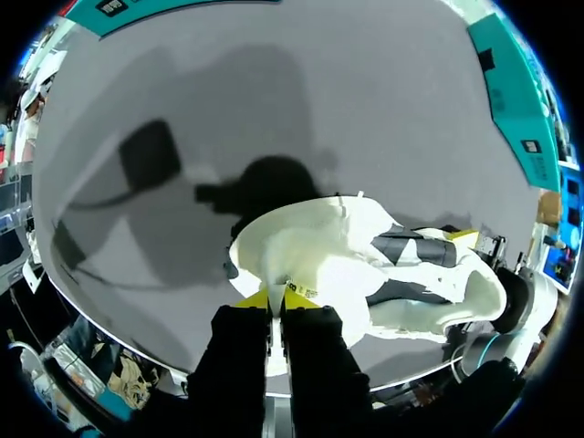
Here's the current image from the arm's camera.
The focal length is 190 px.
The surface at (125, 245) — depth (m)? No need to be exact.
0.18 m.
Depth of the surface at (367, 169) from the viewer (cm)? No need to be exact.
17 cm.
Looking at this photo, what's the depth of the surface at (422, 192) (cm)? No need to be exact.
18 cm.
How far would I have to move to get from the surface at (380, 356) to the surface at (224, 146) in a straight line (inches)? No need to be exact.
15 in.
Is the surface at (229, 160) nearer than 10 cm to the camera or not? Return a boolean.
False
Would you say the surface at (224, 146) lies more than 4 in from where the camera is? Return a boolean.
True
